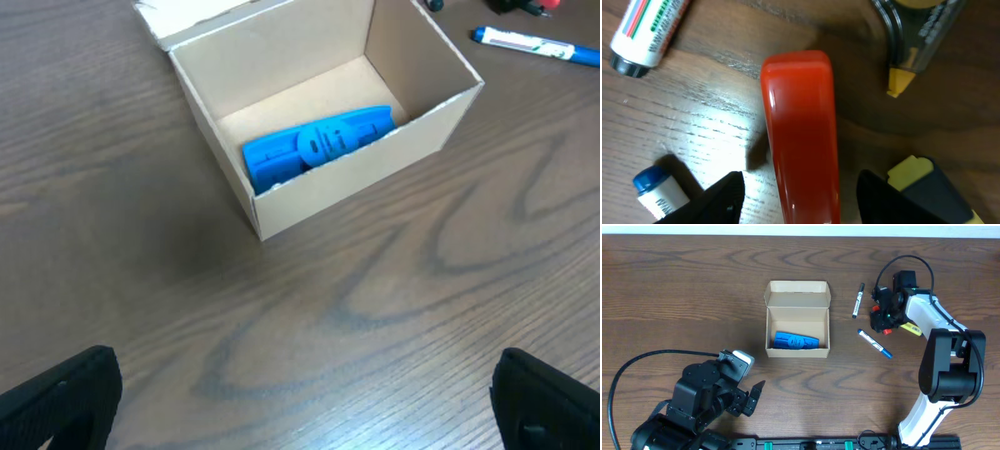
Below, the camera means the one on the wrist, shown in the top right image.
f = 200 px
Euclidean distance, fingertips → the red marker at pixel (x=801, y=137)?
approx. 1.7in
